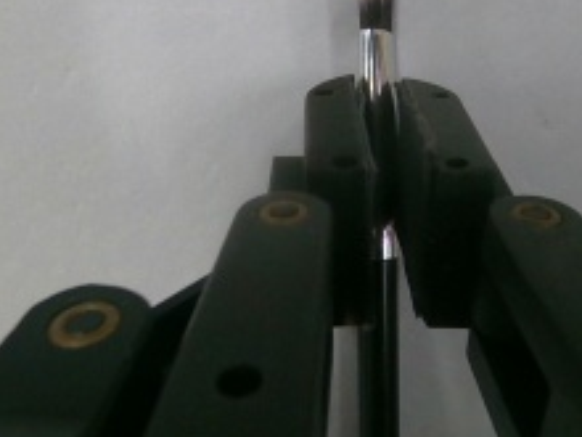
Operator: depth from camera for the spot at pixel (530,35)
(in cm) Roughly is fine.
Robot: Approximately 10 cm.
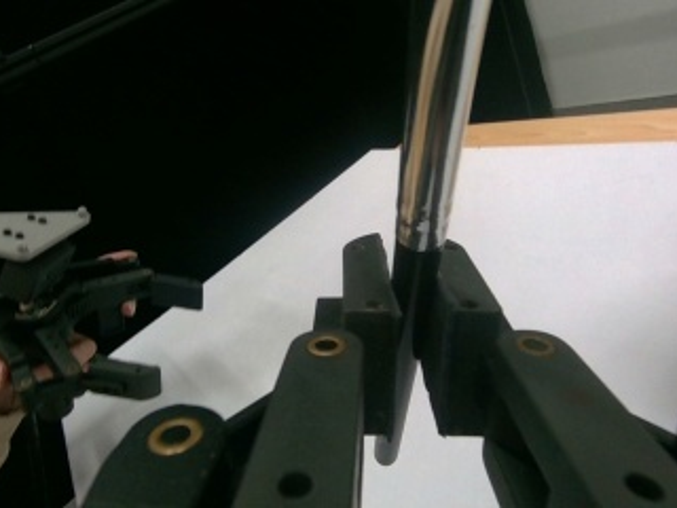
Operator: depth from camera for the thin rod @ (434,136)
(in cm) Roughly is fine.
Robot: Approximately 7 cm.
